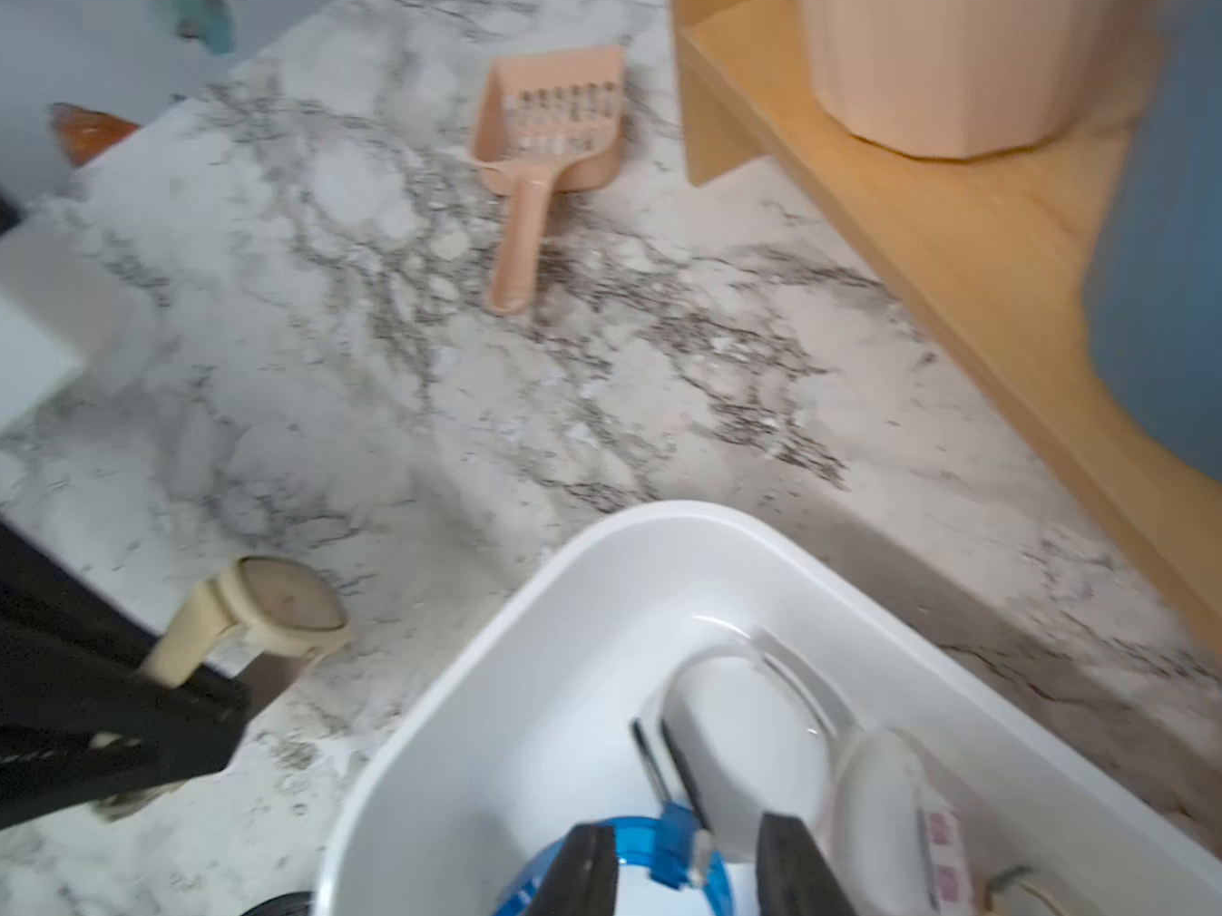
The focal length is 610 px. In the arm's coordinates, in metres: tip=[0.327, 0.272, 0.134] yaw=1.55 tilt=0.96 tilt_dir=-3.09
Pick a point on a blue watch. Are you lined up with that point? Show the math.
Blue watch: at (719, 912)
Where the gripper would land, going straight down: (698, 860)
Error right in the picture ≈ 0.006 m
Error up in the picture ≈ -0.012 m
Picture right, in the arm's axes = (cos(yaw), sin(yaw)) = (cos(1.55), sin(1.55)) = (0.021, 1.000)
Picture up, in the arm's axes = (-sin(yaw), cos(yaw)) = (-1.000, 0.021)
Move = error right * picture right + error up * picture up = 0.006 * (0.021, 1.000) + (-0.012) * (-1.000, 0.021) = (0.012, 0.006) m
Target = tip + move = (0.327, 0.272) + (0.012, 0.006) = (0.339, 0.278) m
Length of the move = sqrt(0.012^2 + 0.006^2) = 0.013 m
Lined up (within 0.02 m)? 0.013 < 0.02, so yes
